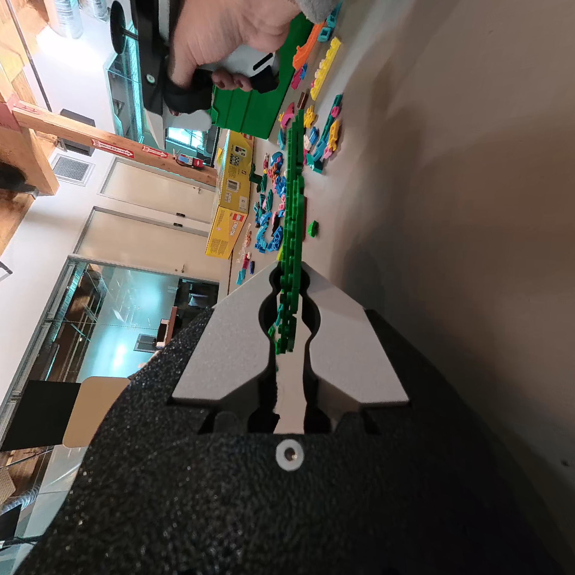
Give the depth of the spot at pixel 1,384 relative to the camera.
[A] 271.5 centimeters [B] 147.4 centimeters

[A] 271.5 centimeters

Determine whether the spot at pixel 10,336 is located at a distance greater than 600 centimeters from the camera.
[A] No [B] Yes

[A] No

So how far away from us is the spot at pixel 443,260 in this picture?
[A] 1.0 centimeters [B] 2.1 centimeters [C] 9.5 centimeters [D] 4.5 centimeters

[C] 9.5 centimeters

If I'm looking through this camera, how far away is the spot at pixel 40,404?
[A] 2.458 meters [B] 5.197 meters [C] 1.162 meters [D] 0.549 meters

[C] 1.162 meters

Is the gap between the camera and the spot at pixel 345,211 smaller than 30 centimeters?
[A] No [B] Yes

[B] Yes

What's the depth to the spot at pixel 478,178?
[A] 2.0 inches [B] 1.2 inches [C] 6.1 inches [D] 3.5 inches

[D] 3.5 inches

